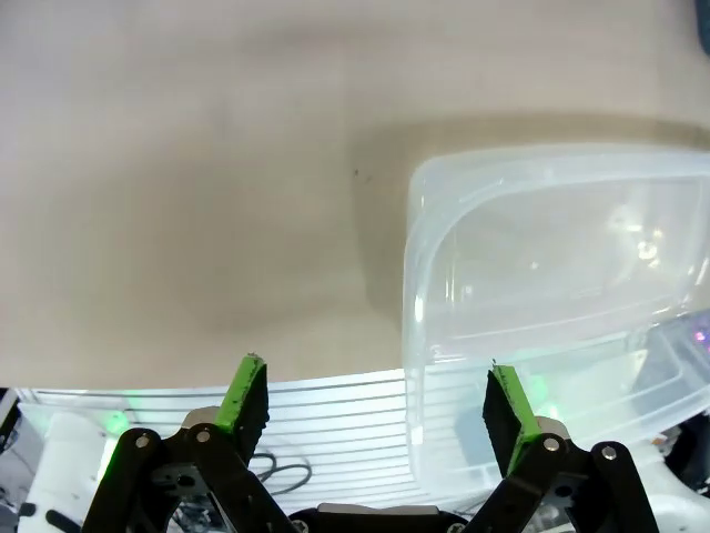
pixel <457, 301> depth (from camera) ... 10.5 inches
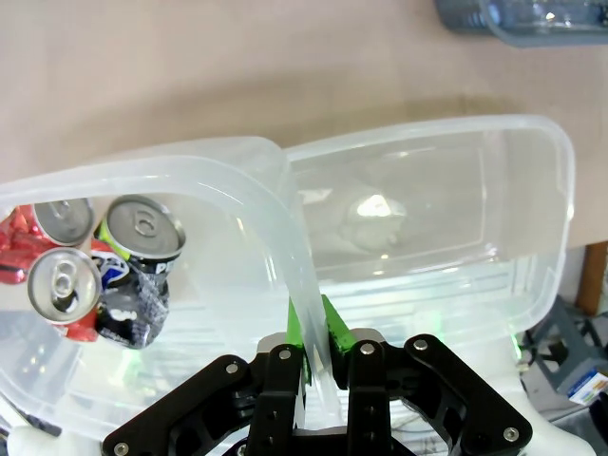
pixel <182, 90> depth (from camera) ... 11.9 inches
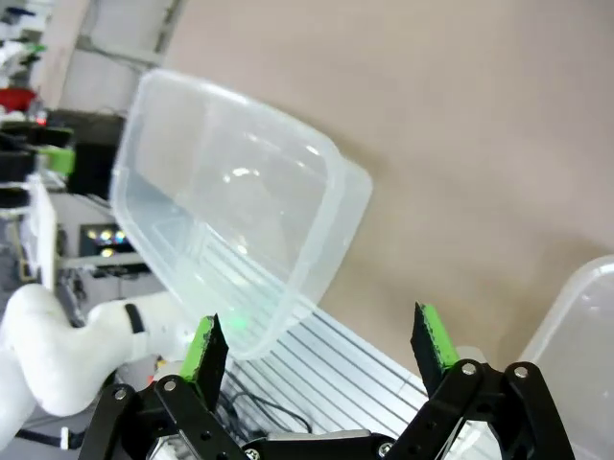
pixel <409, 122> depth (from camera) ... 11.5 inches
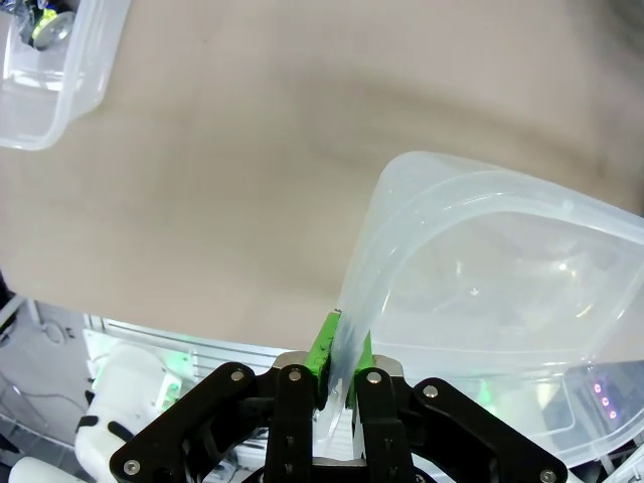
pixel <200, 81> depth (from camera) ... 11.6 inches
